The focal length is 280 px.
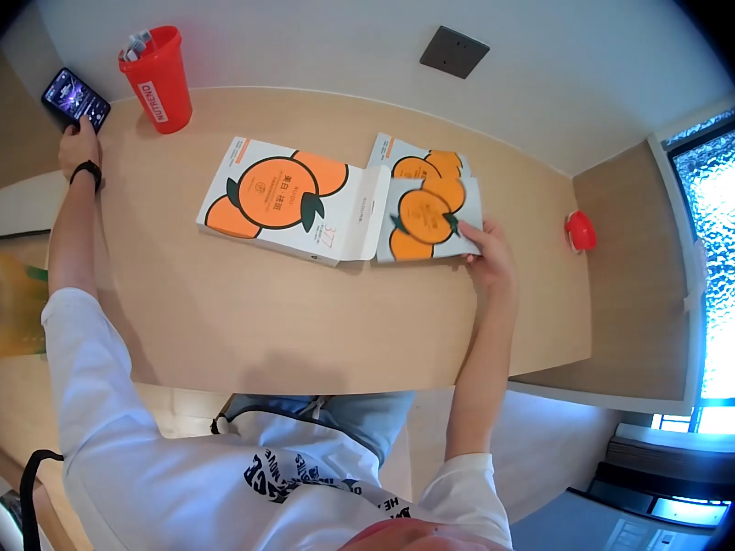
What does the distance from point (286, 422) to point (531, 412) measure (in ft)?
5.830

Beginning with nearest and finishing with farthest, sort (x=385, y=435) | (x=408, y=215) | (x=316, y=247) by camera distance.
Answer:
(x=316, y=247) → (x=408, y=215) → (x=385, y=435)

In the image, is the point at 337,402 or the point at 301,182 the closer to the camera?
the point at 301,182

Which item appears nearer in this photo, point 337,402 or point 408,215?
point 408,215

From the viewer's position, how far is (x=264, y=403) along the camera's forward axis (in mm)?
493

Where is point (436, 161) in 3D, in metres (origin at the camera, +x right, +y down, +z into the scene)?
(0.123, -0.202, 0.459)

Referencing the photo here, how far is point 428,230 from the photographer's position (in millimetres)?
394

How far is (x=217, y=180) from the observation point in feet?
1.054

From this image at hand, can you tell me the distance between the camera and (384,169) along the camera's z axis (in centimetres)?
36.1

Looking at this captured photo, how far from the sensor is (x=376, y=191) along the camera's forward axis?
13.96 inches

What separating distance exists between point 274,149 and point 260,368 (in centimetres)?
29.7

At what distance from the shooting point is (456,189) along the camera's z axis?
0.443 metres

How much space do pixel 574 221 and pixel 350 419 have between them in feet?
2.340

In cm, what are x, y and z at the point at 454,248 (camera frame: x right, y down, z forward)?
(12.6, -4.0, 39.7)

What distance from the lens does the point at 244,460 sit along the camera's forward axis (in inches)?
9.42

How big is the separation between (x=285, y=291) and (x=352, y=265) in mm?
98

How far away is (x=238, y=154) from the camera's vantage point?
13.14 inches

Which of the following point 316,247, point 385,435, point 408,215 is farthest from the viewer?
point 385,435

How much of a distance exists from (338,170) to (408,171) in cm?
12.6

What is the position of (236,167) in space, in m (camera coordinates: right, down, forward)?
(-0.173, -0.148, 0.332)

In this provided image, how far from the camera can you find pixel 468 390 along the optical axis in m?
0.372

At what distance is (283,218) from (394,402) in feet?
1.483
